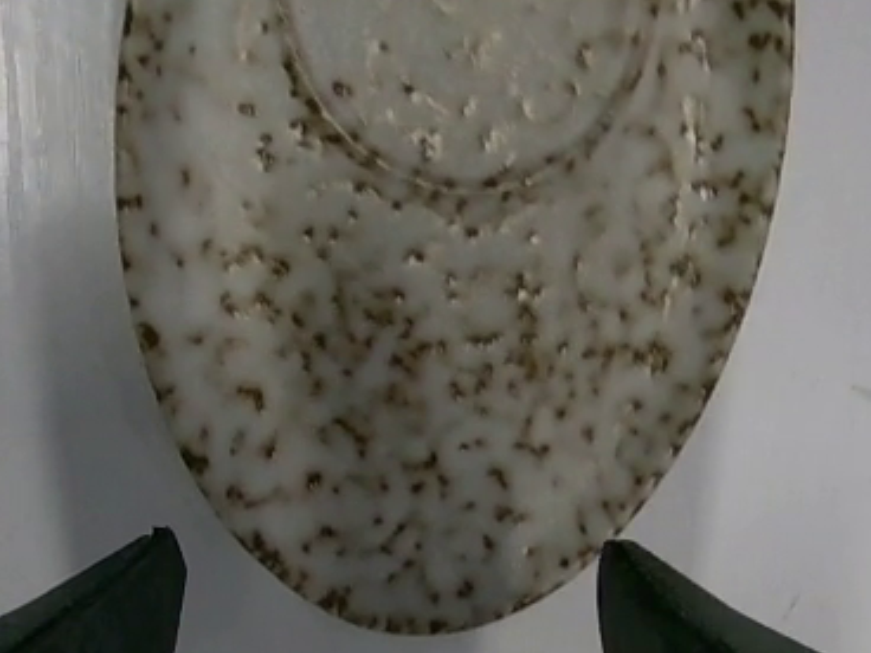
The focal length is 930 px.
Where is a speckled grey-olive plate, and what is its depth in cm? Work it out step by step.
Location: (450, 119)
Endpoints: (124, 251), (760, 251)
Apparent size = 760 − 124 = 636 px
Real size ≈ 11.3 cm
Distance from the camera = focal length × real size / apparent size = 930 × 11.3 / 636 = 16.5 cm
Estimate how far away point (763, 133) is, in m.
0.166
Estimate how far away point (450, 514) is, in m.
0.177
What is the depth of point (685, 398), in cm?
18.0
